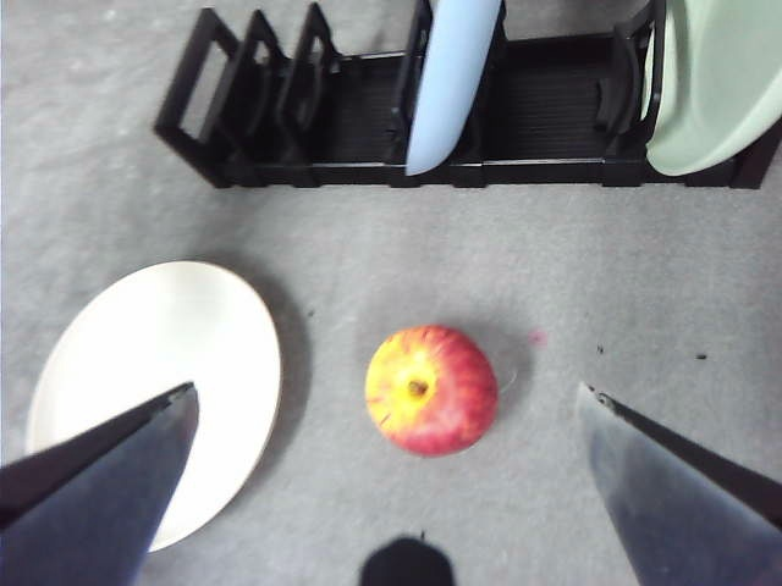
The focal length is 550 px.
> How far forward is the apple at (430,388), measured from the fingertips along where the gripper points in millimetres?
136
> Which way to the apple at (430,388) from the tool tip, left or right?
right
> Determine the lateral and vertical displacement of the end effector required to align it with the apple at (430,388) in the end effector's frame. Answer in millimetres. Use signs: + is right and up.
[16, -81]
